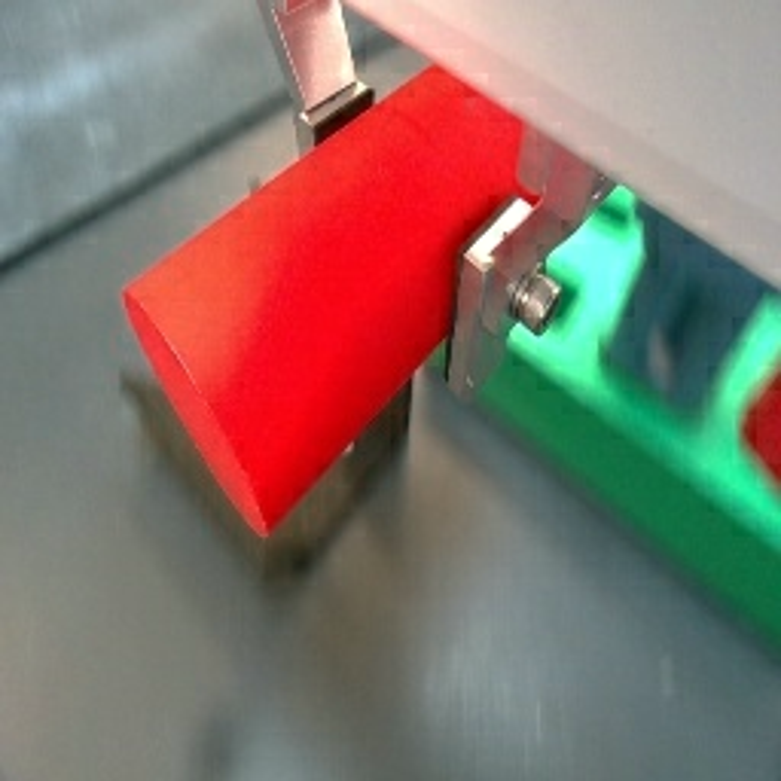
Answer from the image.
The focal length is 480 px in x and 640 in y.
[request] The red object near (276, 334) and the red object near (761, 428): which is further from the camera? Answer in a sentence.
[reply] I think the red object near (761, 428).
